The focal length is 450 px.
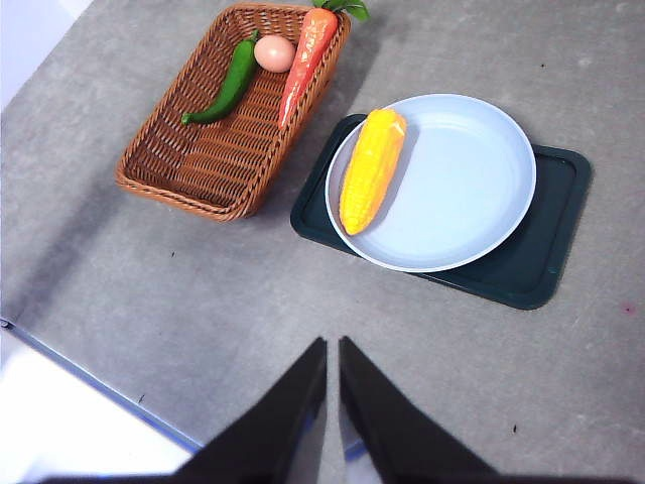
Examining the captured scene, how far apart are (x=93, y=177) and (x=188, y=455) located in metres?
0.400

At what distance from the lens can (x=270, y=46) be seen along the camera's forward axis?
556 mm

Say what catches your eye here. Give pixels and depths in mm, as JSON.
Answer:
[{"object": "flat black tray", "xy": [548, 258], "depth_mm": 394}, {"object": "red-orange carrot", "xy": [307, 61], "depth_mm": 505}, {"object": "green pepper", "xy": [227, 86], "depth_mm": 562}, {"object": "brown wicker basket", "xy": [216, 152], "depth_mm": 556}, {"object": "yellow-orange corn", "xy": [372, 168], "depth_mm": 437}, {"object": "pinkish egg-like ball", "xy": [274, 52], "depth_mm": 554}]

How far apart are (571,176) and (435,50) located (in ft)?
0.750

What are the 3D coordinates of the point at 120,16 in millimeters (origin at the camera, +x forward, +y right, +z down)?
(782, -360, -384)

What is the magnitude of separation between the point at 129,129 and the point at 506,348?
1.846 feet

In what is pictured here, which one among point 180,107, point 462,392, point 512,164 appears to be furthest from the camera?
point 180,107

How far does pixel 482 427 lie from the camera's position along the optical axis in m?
0.359

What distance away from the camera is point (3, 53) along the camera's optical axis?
29.36 inches

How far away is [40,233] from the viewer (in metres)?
0.606

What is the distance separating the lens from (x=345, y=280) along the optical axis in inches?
17.62

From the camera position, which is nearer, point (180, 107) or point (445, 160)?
point (445, 160)

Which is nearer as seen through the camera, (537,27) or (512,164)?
(512,164)

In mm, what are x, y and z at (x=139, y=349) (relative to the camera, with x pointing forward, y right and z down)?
(482, -202, 115)

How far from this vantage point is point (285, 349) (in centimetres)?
43.5

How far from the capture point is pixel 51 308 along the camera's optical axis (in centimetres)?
54.3

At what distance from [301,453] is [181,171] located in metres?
0.527

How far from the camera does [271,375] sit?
427 millimetres
